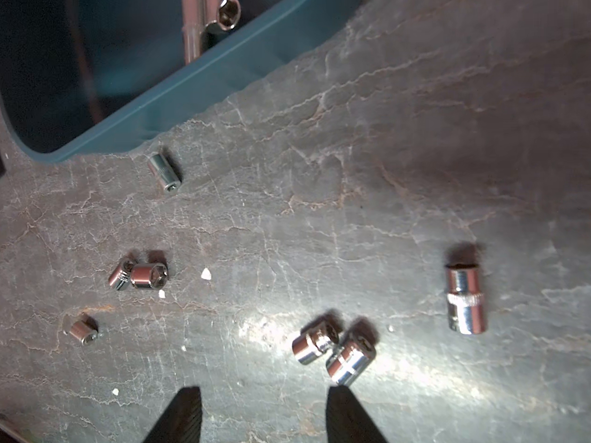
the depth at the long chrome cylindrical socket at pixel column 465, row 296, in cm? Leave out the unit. 14.7
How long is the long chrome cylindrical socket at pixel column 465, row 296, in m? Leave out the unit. 0.031
